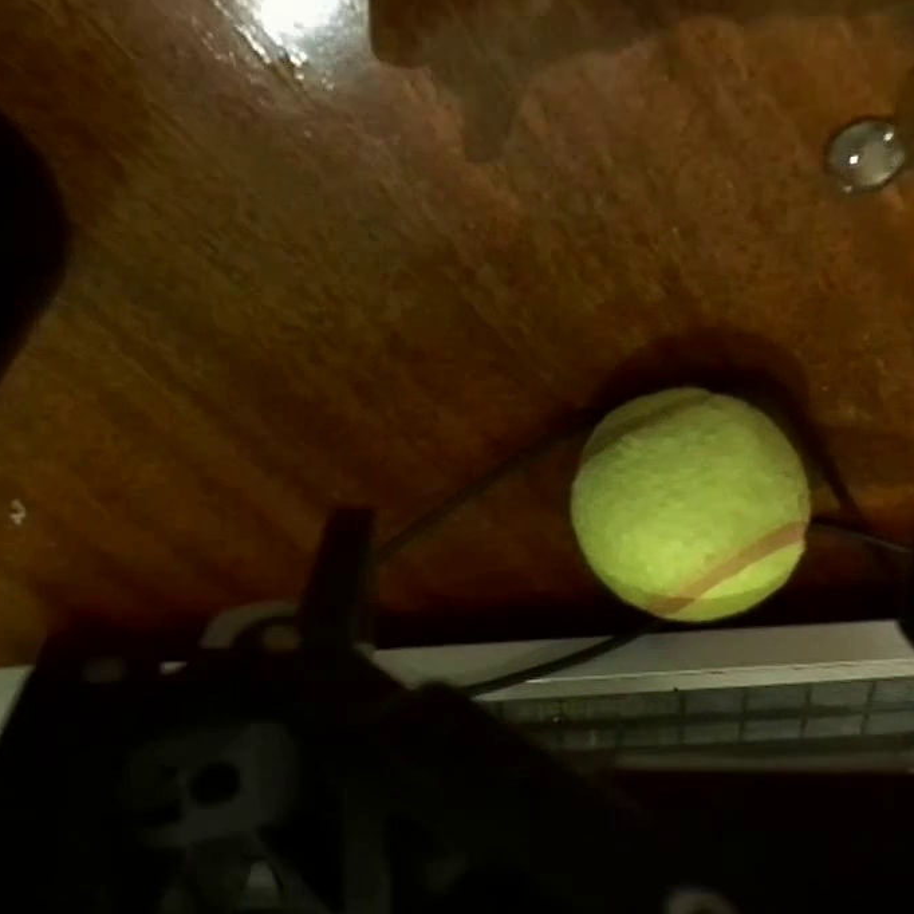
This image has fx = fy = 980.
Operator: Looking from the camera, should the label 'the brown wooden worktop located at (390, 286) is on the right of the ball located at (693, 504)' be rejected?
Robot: yes
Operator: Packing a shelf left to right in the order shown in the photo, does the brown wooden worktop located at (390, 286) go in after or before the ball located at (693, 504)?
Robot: before
